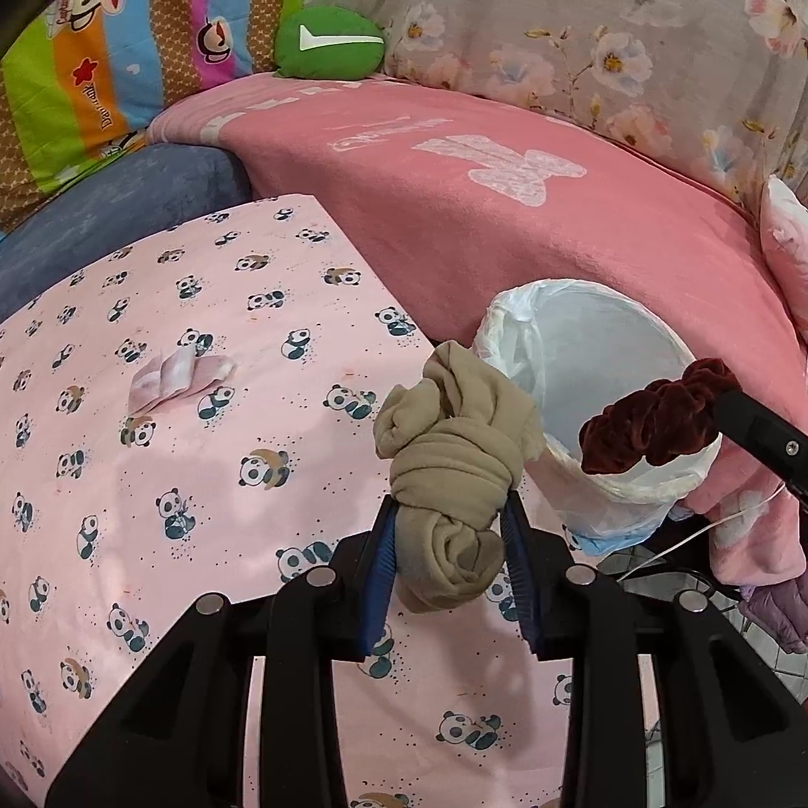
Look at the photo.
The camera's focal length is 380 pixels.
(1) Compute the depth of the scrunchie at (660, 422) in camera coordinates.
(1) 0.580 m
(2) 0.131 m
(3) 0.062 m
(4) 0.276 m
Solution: 2
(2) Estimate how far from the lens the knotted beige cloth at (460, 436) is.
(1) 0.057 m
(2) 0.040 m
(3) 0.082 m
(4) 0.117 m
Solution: 4
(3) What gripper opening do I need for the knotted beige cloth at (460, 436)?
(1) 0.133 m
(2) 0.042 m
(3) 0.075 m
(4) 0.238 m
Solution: 2
